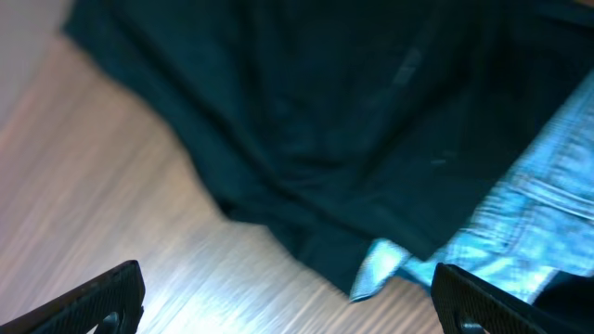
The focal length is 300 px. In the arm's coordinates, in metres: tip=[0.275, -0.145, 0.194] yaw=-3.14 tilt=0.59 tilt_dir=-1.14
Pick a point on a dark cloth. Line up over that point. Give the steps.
Dark cloth: at (355, 110)
Going straight down, the gripper lands at: (343, 231)
Error right in the image: about 0.011 m
Error up in the image: about 0.087 m
Image right, in the arm's axes = (cos(yaw), sin(yaw)) = (cos(-3.14), sin(-3.14)) = (-1.000, -0.002)
Image up, in the arm's axes = (-sin(yaw), cos(yaw)) = (0.002, -1.000)
Move = error right * image right + error up * image up = 0.011 * (-1.000, -0.002) + 0.087 * (0.002, -1.000) = (-0.011, -0.087) m
Target = tip + move = (0.275, -0.145) + (-0.011, -0.087) = (0.264, -0.232) m
Length of the move = sqrt((-0.011)^2 + (-0.087)^2) = 0.088 m
Lined up before the move (within 0.02 m)? 0.088 >= 0.02, so no
